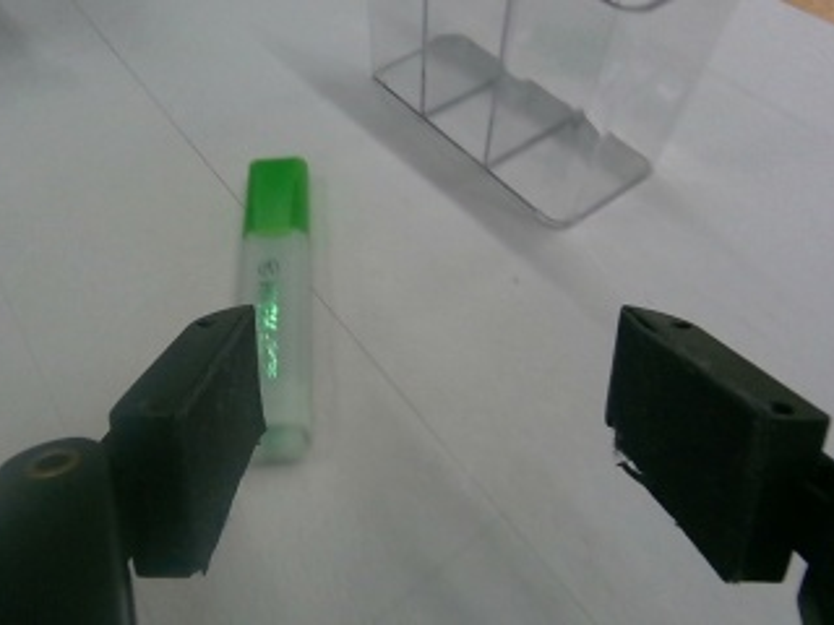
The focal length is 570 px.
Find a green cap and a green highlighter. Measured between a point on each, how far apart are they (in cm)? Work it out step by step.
Green cap: at (277, 214), depth ≈ 20.6 cm
Green highlighter: at (277, 287), depth ≈ 18.9 cm
Difference across the image ≈ 2.8 cm
Depth difference = 20.6 − 18.9 = 1.7 cm
Distance = √(difference across the image² + depth difference²) = √(2.8² + 1.7²) = 3.3 cm
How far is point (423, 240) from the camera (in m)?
0.22
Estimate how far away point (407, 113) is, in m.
0.26
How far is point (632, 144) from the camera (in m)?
0.20
